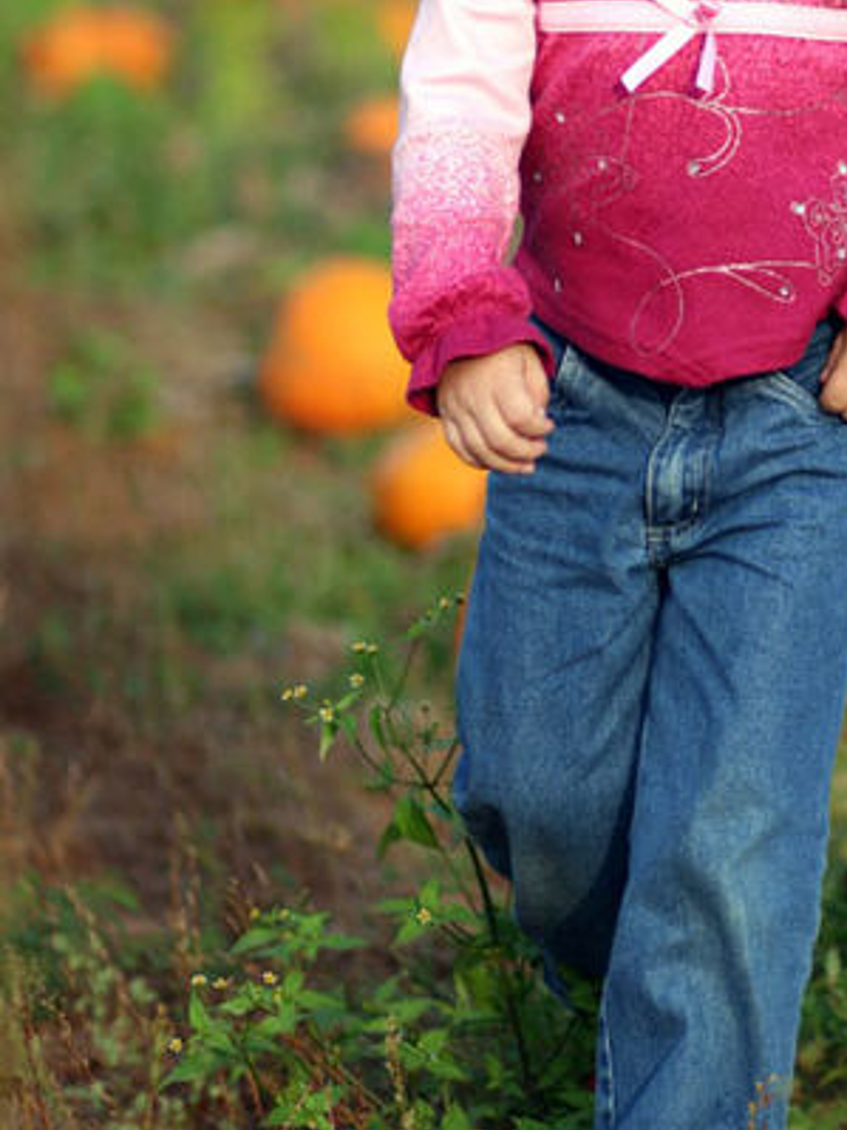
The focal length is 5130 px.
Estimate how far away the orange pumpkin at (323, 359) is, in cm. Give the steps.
Opposite edges: (340, 256), (340, 439)
True size ≈ 35.9 cm
Size in the image = 439 - 256 = 183 px
Depth = focal length · true size / size in the image = 5130 · 35.9 / 183 = 1006.4 cm
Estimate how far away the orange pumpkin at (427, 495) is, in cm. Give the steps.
Opposite edges: (427, 421), (427, 551)
True size ≈ 22.6 cm
Size in the image = 551 - 421 = 130 px
Depth = focal length · true size / size in the image = 5130 · 22.6 / 130 = 891.8 cm
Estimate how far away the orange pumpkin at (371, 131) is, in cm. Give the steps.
Opposite edges: (373, 96), (373, 160)
True size ≈ 16.1 cm
Size in the image = 160 - 96 = 64 px
Depth = focal length · true size / size in the image = 5130 · 16.1 / 64 = 1290.5 cm
